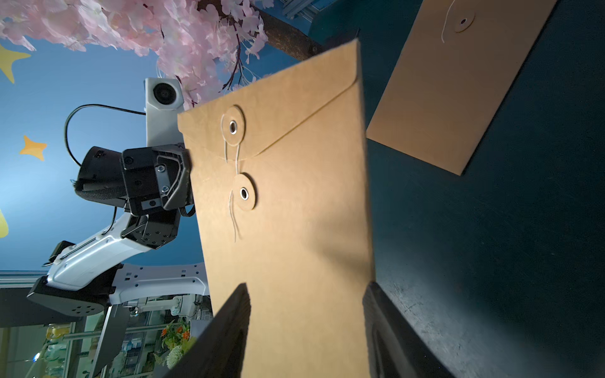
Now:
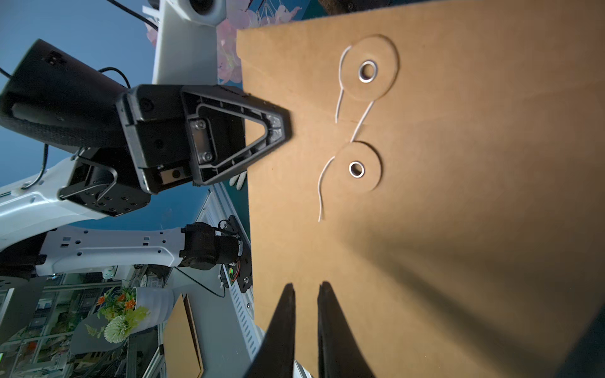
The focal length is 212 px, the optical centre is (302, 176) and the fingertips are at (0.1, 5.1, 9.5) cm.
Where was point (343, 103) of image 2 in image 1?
[227, 149]
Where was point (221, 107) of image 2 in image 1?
[169, 156]
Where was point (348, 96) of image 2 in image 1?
[228, 144]
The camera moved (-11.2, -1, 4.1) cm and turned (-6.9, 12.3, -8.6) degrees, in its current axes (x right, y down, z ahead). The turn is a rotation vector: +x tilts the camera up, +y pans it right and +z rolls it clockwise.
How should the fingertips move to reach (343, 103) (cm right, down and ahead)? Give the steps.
In image 1: (227, 149)
Lens distortion: small
Without the rotation = (227, 149) rotated by (6.9, -12.3, 8.6) degrees = (176, 102)
Shift in x = 176 - 343 = -167 px
Pixels from centre = 176 - 302 = -126 px
Depth = (focal length · move right - pixels from centre · move ahead) / shift = (212 · (-11.2) - (-126) · 4.1) / (-167) = (-2374.4 - (-516.6)) / (-167) = -1857.8 / (-167) = 11.1 cm
Right of the camera ≈ 2.1 cm
Down from the camera ≈ -3.6 cm
Offset = (right, down, depth) - fingertips = (2.1, -3.6, 11.1) - (0.1, 5.1, 9.5) = (2.0, -8.7, 1.6) cm
Is that point where the fingertips would close? no
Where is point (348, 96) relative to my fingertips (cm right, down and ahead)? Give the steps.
In image 1: (228, 144)
Lens distortion: small
Without the rotation = (228, 144) rotated by (6.9, -12.3, 8.6) degrees = (177, 96)
Shift in x = 177 - 348 = -171 px
Pixels from centre = 177 - 302 = -125 px
Depth = (focal length · move right - pixels from centre · move ahead) / shift = (212 · (-11.2) - (-125) · 4.1) / (-171) = (-2374.4 - (-512.5)) / (-171) = -1861.9 / (-171) = 10.9 cm
Right of the camera ≈ 2.3 cm
Down from the camera ≈ -3.8 cm
Offset = (right, down, depth) - fingertips = (2.3, -3.8, 10.9) - (0.1, 5.1, 9.5) = (2.2, -8.9, 1.4) cm
Is that point where the fingertips would close? no
